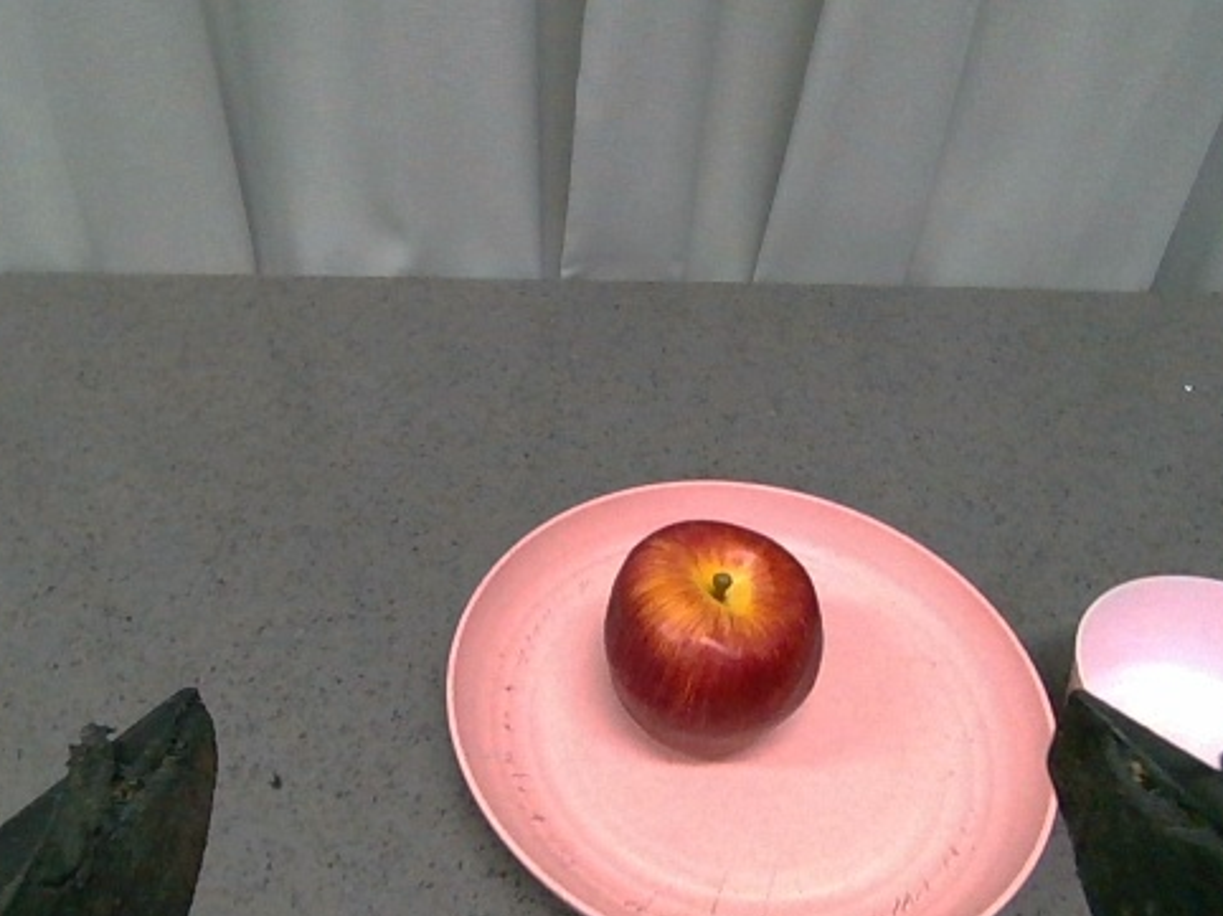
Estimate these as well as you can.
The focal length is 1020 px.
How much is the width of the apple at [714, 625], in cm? 7.5
